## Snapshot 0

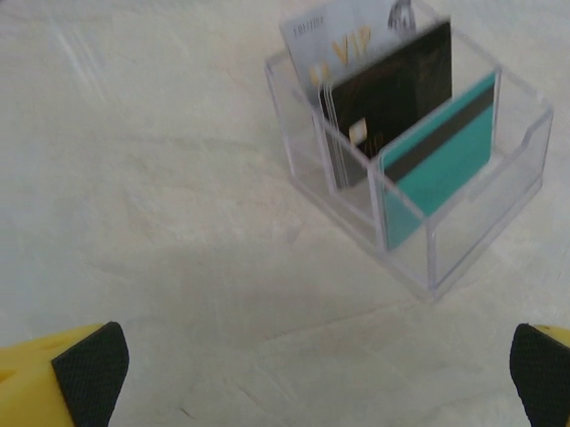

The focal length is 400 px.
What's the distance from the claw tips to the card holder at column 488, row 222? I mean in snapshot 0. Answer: 0.145 meters
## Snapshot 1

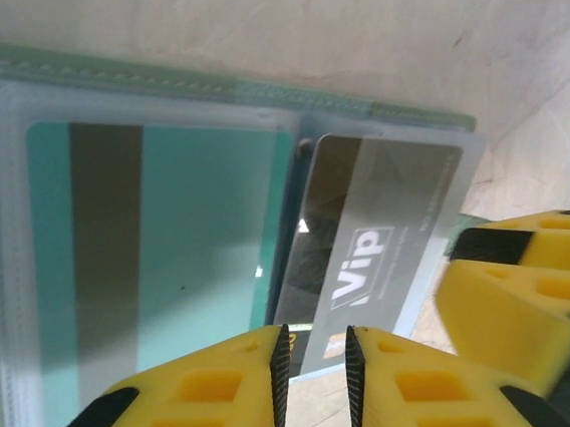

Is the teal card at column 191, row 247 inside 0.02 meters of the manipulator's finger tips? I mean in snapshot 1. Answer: no
